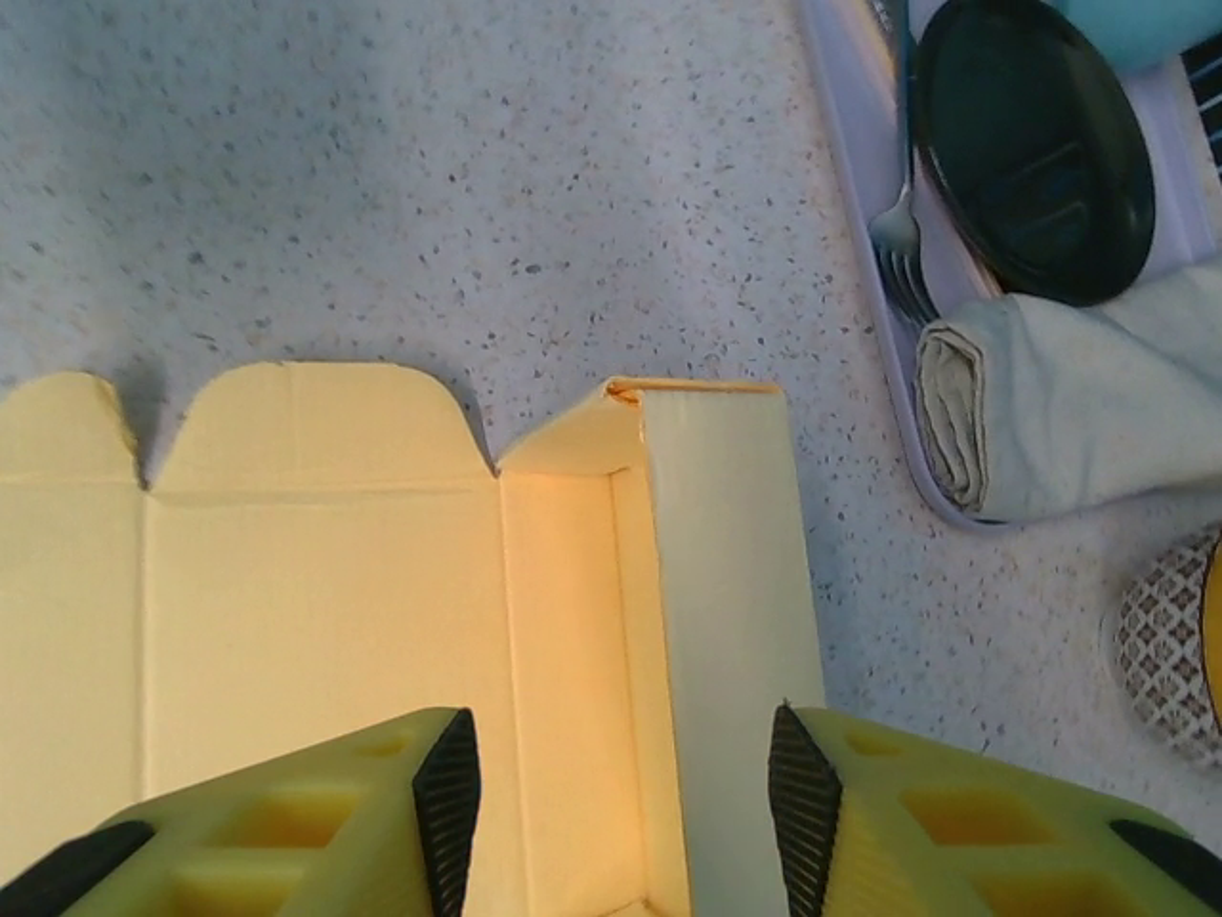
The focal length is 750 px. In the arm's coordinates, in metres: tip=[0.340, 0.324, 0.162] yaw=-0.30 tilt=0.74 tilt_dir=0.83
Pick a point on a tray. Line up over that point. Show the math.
Tray: at (846, 39)
Spot straight below the gripper: (448, 668)
Offset right in the picture ≈ 0.159 m
Offset up in the picture ≈ 0.263 m
Picture right, in the arm's axes = (cos(yaw), sin(yaw)) = (cos(-0.30), sin(-0.30)) = (0.955, -0.296)
Picture up, in the arm's axes = (-sin(yaw), cos(yaw)) = (0.296, 0.955)
Move = offset right · picture right + offset up · picture up = 0.159 · (0.955, -0.296) + 0.263 · (0.296, 0.955) = (0.230, 0.204) m
Goal = tip + move = (0.340, 0.324) + (0.230, 0.204) = (0.570, 0.528) m
Length of the move = √(0.230² + 0.204²) = 0.307 m
Lined up before moving (within 0.02 m)? 0.307 ≥ 0.02, so no
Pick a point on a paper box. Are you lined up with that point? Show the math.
Paper box: at (325, 572)
Spot straight below the gripper: (448, 668)
Offset right in the picture ≈ -0.038 m
Offset up in the picture ≈ 0.028 m
Picture right, in the arm's axes = (cos(yaw), sin(yaw)) = (cos(-0.30), sin(-0.30)) = (0.955, -0.296)
Picture up, in the arm's axes = (-sin(yaw), cos(yaw)) = (0.296, 0.955)
Move = offset right · picture right + offset up · picture up = -0.038 · (0.955, -0.296) + 0.028 · (0.296, 0.955) = (-0.028, 0.038) m
Goal = tip + move = (0.340, 0.324) + (-0.028, 0.038) = (0.312, 0.362) m
Length of the move = √((-0.028)² + 0.038²) = 0.047 m
Lined up (within 0.02 m)? 0.047 ≥ 0.02, so no
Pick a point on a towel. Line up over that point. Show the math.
Towel: at (1054, 409)
Spot straight below the gripper: (448, 668)
Offset right in the picture ≈ 0.232 m
Offset up in the picture ≈ 0.096 m
Picture right, in the arm's axes = (cos(yaw), sin(yaw)) = (cos(-0.30), sin(-0.30)) = (0.955, -0.296)
Picture up, in the arm's axes = (-sin(yaw), cos(yaw)) = (0.296, 0.955)
Move = offset right · picture right + offset up · picture up = 0.232 · (0.955, -0.296) + 0.096 · (0.296, 0.955) = (0.250, 0.023) m
Goal = tip + move = (0.340, 0.324) + (0.250, 0.023) = (0.590, 0.347) m
Length of the move = √(0.250² + 0.023²) = 0.251 m
Lined up before moving (within 0.02 m)? 0.251 ≥ 0.02, so no
